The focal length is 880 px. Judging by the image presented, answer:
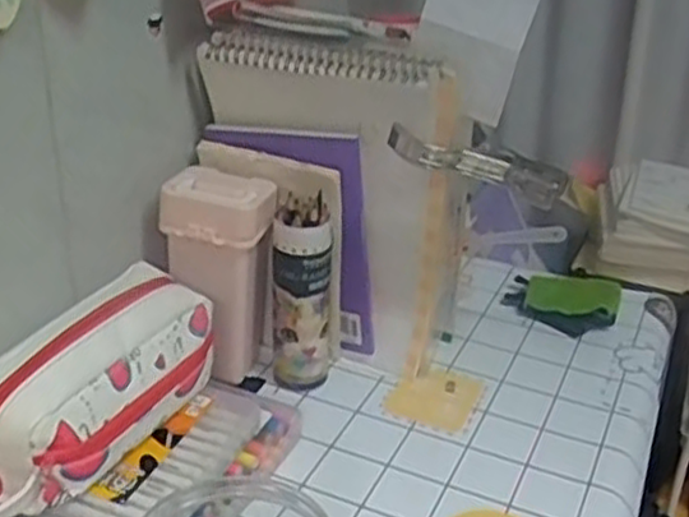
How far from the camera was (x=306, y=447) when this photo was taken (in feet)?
2.327

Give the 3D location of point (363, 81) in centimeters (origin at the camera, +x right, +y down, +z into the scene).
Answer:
(1.4, -13.6, 67.2)

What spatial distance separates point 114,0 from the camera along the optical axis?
603mm

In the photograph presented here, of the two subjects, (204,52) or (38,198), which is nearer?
(38,198)

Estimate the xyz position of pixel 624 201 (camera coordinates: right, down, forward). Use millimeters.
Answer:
(461, -95, 1432)

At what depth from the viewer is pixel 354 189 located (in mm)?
725

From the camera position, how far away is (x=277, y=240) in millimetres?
705

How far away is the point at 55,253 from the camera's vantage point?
0.650 meters

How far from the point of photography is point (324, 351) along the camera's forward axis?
766 millimetres

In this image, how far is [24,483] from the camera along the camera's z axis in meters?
0.555

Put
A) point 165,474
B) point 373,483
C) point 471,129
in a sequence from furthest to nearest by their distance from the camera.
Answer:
1. point 471,129
2. point 373,483
3. point 165,474

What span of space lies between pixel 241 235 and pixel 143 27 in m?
0.171

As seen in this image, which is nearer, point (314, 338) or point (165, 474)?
point (165, 474)

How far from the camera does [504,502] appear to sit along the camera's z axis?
0.662 m

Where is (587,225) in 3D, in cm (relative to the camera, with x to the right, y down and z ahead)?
(43.9, -6.0, 157.3)

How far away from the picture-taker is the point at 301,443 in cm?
71.1

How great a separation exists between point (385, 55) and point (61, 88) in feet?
0.777

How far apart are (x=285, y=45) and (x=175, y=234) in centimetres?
17.3

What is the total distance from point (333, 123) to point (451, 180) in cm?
10.7

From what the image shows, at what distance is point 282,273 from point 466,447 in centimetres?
20.8

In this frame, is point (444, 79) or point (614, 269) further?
point (614, 269)

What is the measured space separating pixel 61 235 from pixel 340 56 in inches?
9.77

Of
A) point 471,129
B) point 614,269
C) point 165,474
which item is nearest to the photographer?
point 165,474
